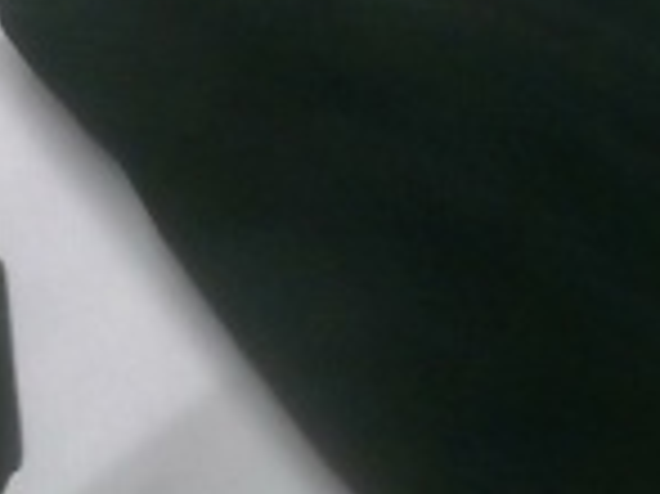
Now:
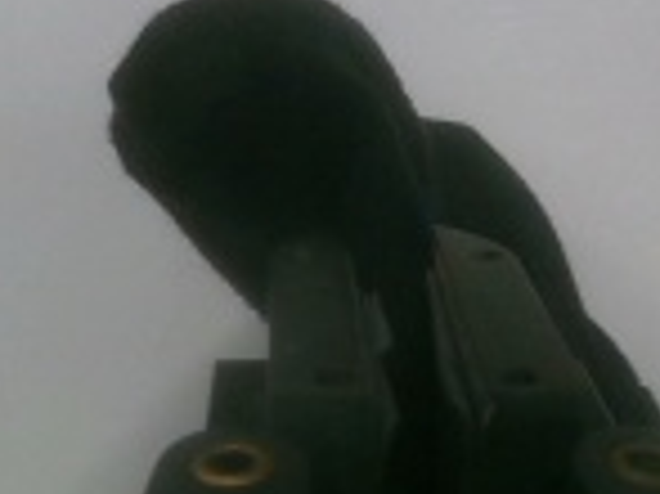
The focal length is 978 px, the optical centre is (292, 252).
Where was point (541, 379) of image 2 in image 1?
on the gripper
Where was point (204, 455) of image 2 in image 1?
on the gripper
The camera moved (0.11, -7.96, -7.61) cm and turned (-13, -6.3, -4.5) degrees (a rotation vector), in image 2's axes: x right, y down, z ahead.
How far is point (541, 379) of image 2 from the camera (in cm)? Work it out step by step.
Same point in image 1: it moves with the camera, so can't triangulate
Estimated depth: about 8.0 cm
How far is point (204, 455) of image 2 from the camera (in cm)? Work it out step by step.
Same point in image 1: it moves with the camera, so can't triangulate
Estimated depth: about 7.4 cm
